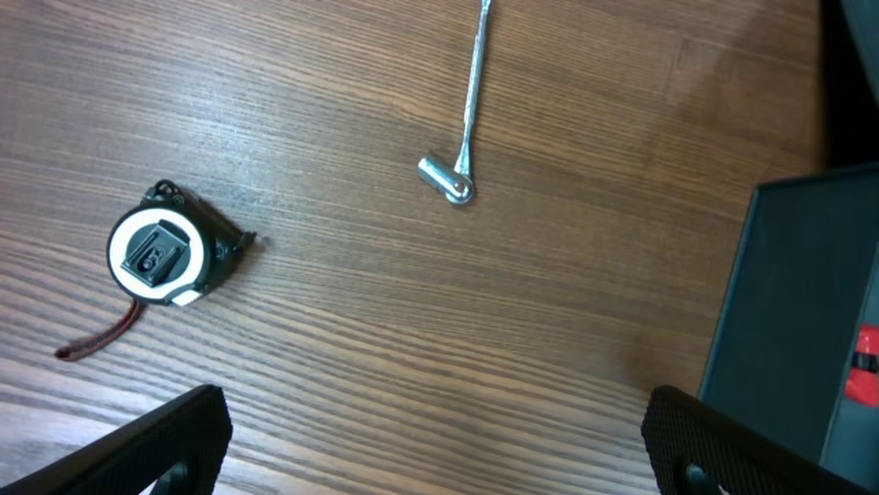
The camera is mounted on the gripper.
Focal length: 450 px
Q: Would a rule saying the gripper must be to the right of the black-and-white tape measure at (166, 255), in the camera's view, be satisfied?
A: yes
Q: If the image is split into two equal columns numbered 0 and 1 from the right, which holds the black-and-white tape measure at (166, 255), column 0 or column 1?
A: column 1
